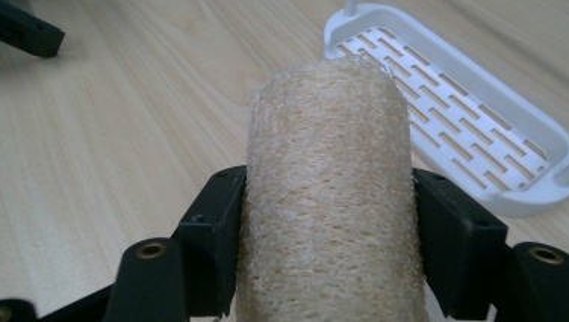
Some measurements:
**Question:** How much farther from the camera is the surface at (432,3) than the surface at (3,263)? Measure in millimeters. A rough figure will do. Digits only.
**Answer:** 104

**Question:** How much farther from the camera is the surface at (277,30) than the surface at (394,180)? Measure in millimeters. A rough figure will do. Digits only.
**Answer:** 167

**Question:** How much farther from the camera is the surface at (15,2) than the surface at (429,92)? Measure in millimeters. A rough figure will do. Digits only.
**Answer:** 48

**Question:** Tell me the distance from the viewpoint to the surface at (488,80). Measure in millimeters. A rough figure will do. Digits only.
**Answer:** 190

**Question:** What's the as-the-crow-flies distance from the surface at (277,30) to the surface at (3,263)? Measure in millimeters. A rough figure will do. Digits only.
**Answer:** 203

